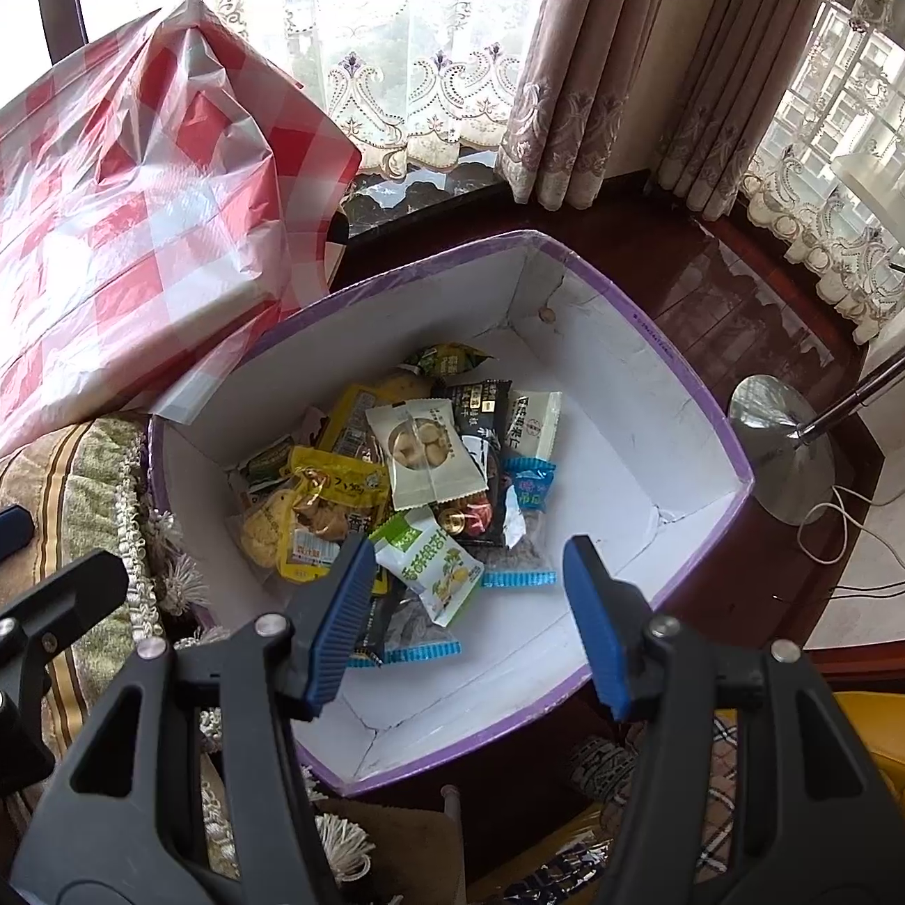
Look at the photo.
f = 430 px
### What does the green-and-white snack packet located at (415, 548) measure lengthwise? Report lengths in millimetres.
72 mm

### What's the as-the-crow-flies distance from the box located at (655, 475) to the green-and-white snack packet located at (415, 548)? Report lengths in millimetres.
198 mm

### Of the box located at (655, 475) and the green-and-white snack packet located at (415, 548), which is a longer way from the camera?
the box

